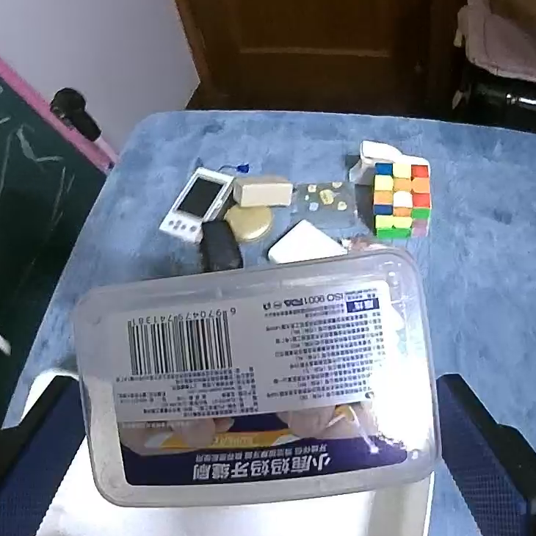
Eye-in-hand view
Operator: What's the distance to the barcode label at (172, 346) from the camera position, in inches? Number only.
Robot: 3.8
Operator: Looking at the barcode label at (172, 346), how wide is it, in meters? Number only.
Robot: 0.013
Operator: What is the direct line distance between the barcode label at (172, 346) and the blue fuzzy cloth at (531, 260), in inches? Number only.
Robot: 16.2
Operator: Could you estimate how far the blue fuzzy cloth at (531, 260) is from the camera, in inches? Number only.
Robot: 15.4
